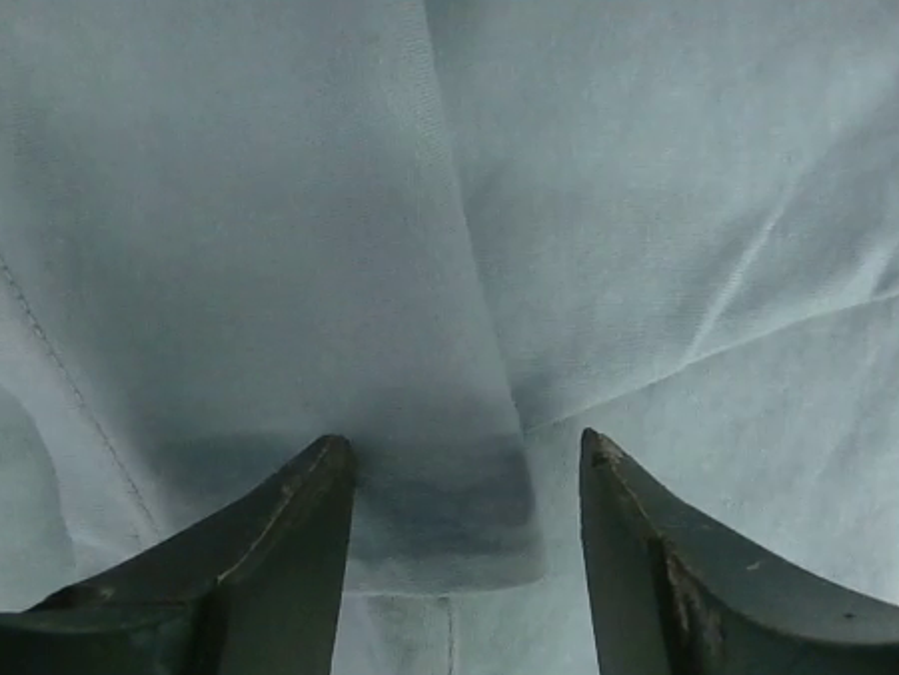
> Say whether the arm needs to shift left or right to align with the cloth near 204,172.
left
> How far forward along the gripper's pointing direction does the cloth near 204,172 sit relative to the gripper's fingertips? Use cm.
approx. 2.7 centimetres
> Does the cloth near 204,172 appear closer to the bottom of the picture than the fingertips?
no
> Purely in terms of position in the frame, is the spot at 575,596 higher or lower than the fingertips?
lower
